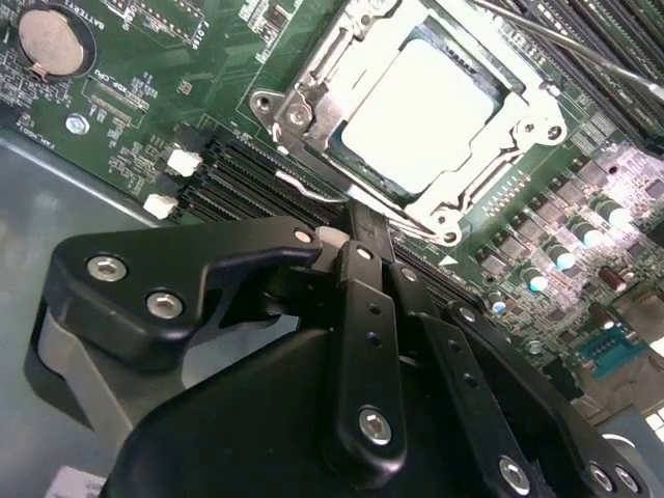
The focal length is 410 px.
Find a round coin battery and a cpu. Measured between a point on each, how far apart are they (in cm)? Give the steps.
Round coin battery: pixel (48, 35), depth ≈ 13.2 cm
Cpu: pixel (420, 115), depth ≈ 14.5 cm
Gap across the image ≈ 12.6 cm
Depth gap = 14.5 − 13.2 = 1.3 cm
Distance = √(gap across the image² + depth gap²) = √(12.6² + 1.3²) = 12.7 cm
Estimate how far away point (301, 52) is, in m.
0.14
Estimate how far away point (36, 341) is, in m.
0.07
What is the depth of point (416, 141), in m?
0.15
